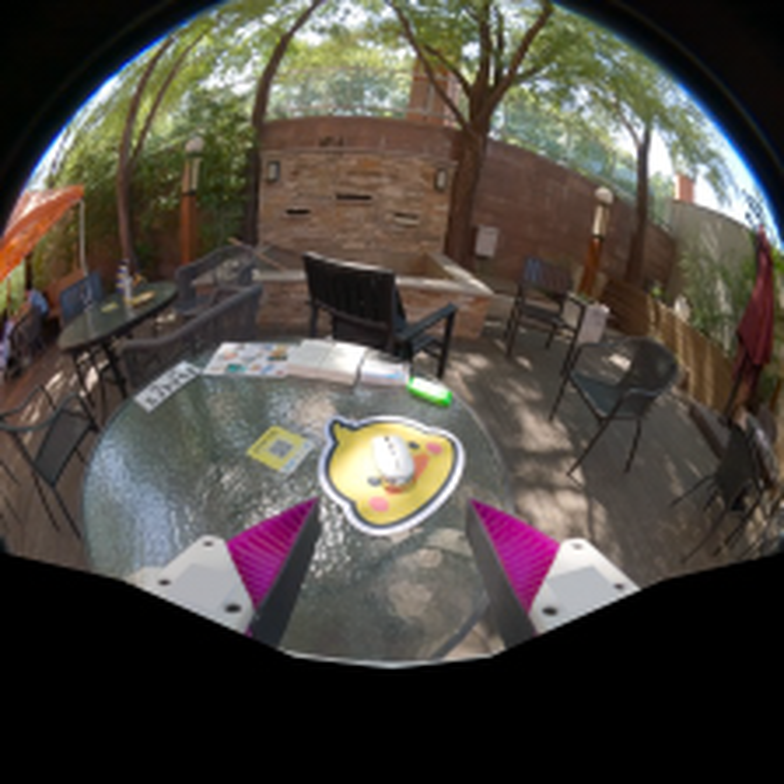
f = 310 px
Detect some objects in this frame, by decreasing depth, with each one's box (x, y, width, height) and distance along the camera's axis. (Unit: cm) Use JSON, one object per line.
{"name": "lamp post", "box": [578, 186, 34, 112], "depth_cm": 257.4}
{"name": "black metal chair", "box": [504, 259, 70, 98], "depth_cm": 253.1}
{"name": "lamp post", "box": [182, 136, 21, 130], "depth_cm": 210.8}
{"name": "black metal chair", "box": [304, 252, 154, 126], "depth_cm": 112.9}
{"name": "black metal chair", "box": [550, 336, 129, 140], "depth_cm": 111.3}
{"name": "black metal chair", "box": [122, 284, 140, 104], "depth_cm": 91.5}
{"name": "bright green case", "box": [406, 378, 46, 28], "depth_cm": 61.9}
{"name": "yellow square card", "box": [248, 427, 64, 45], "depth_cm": 46.6}
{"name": "white computer mouse", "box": [371, 434, 42, 52], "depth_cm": 45.9}
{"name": "yellow cartoon mouse pad", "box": [318, 416, 148, 120], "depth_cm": 44.5}
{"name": "round glass patio table", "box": [84, 374, 427, 288], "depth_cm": 38.0}

